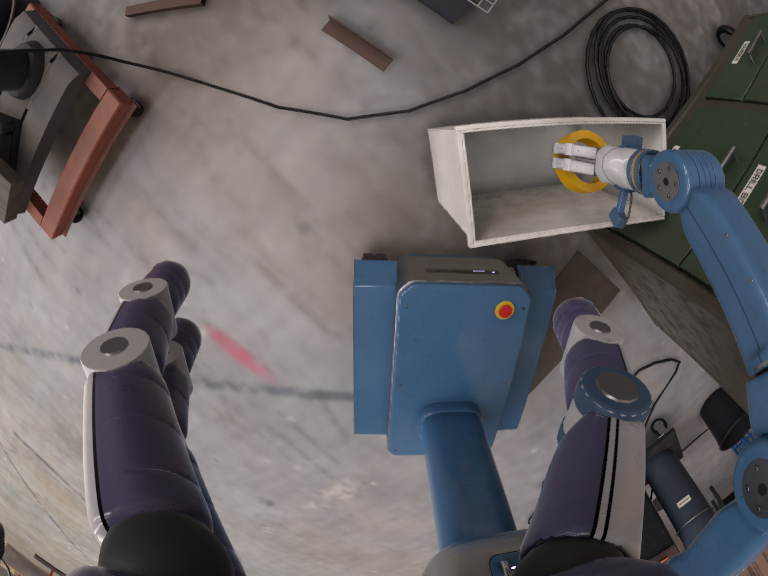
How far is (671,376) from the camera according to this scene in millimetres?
1332

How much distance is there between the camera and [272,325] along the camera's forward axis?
113.9 cm

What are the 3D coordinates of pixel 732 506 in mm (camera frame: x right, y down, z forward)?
(347, 218, 207)

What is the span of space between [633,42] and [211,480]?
7.898 ft

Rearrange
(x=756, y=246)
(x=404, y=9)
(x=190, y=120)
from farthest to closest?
1. (x=190, y=120)
2. (x=404, y=9)
3. (x=756, y=246)

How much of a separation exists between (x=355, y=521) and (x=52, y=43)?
2.245m

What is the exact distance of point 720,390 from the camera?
1393mm

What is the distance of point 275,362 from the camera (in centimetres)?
119.9

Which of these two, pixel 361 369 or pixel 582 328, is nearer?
pixel 582 328

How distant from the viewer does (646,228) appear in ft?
2.231

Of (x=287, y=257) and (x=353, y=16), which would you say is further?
(x=287, y=257)

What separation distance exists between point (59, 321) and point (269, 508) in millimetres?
1310

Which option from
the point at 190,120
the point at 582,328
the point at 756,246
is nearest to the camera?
the point at 582,328

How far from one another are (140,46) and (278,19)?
428 millimetres

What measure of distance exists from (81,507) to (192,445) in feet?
5.597

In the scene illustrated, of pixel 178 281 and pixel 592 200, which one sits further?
pixel 592 200

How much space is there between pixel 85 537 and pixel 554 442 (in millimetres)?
3782

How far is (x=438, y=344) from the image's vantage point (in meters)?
0.869

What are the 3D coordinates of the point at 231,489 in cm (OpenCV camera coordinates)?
(-73.6, 97.2, 151.6)

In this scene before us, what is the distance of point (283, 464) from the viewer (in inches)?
56.11

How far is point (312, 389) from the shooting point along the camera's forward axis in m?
1.250

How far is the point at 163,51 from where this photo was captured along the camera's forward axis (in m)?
0.771

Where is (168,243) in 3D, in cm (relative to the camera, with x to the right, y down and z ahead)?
(-66.3, -13.7, 101.1)
